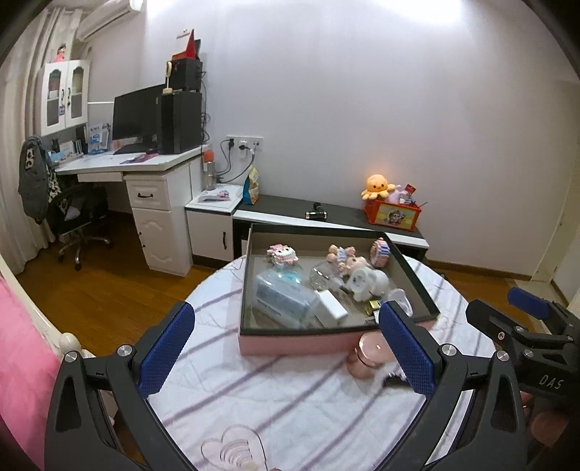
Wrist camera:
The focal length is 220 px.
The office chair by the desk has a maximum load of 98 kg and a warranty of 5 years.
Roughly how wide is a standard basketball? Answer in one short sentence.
A standard basketball is about 24 cm across.
Given the point at (368, 353) and the point at (370, 280), return the one farther from the camera.
The point at (370, 280).
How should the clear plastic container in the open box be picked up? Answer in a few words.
Gently, by its sides
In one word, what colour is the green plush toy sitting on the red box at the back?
Orange
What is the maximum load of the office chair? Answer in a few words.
98 kg
What's the length of the vector from the white desk at (152, 163) to the point at (368, 353), in metres?
~1.16 meters.
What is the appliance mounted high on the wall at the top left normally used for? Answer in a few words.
Cooling the room
how far is the point at (410, 114) from the point at (370, 280) in real life
(Unit: metres)
~1.32 meters.
